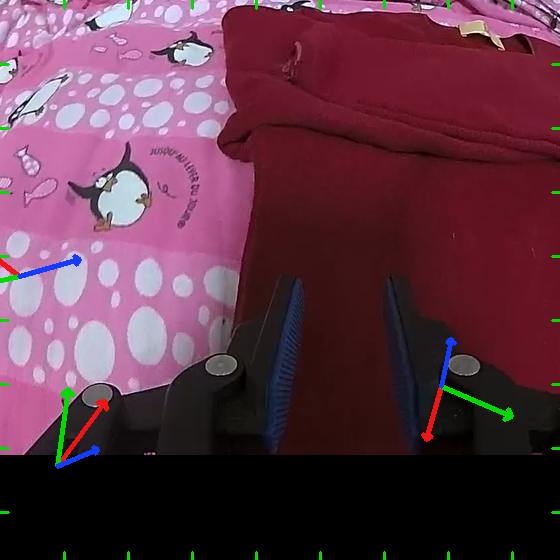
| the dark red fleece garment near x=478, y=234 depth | 176 mm. |
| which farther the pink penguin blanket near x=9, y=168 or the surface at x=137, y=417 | The pink penguin blanket near x=9, y=168. |
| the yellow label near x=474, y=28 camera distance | 305 mm. |
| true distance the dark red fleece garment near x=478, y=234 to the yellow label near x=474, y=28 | 236 mm. |
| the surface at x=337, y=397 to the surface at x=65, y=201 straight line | 157 mm. |
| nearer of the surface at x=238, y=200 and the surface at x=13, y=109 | The surface at x=238, y=200. |
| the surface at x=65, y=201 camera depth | 191 mm. |
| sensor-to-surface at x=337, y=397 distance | 136 mm. |
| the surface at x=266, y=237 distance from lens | 162 mm. |
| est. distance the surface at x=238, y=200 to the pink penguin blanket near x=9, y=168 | 138 mm. |
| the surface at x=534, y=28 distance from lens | 333 mm. |
